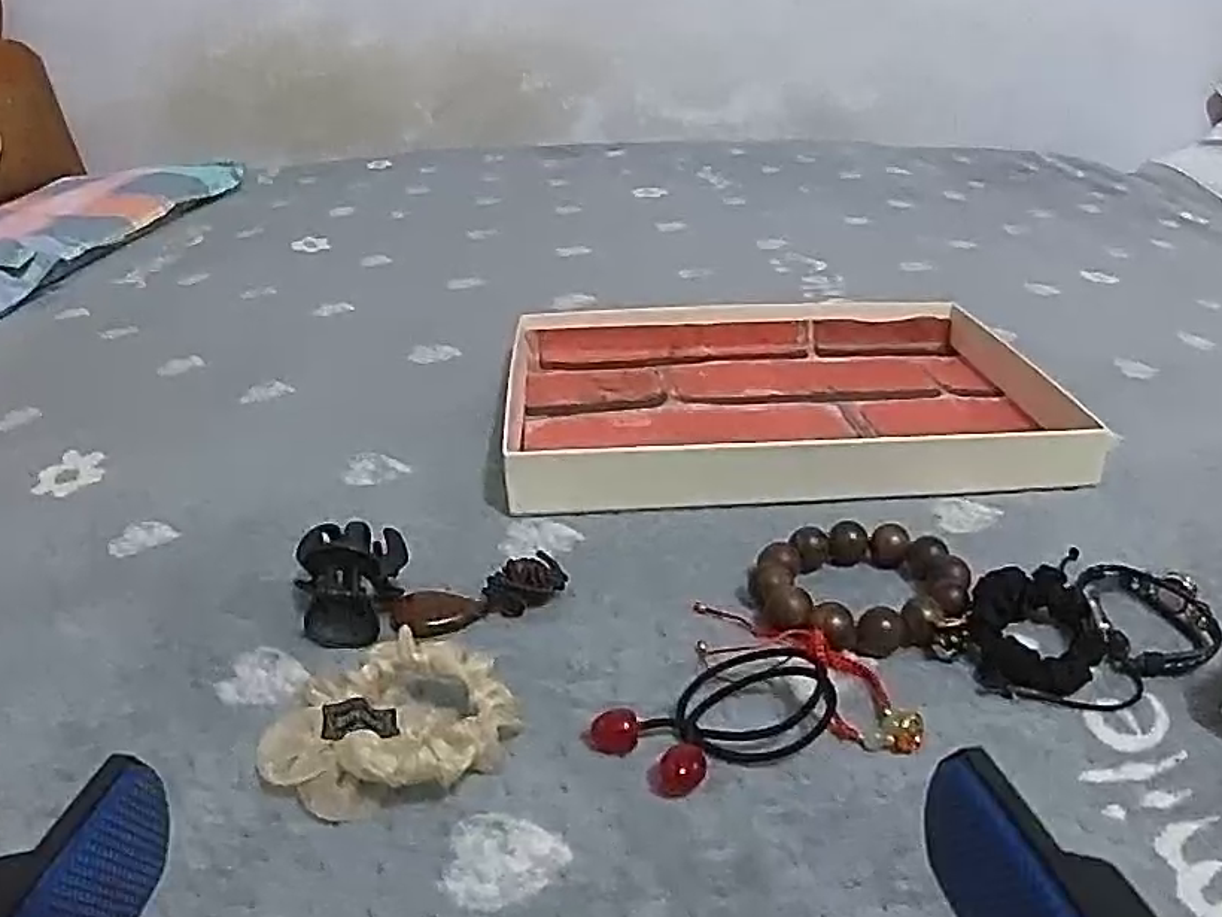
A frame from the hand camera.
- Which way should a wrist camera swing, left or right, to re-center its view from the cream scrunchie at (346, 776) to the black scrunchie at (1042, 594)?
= right
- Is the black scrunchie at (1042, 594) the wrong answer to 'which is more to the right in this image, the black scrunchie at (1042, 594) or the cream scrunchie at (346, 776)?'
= no
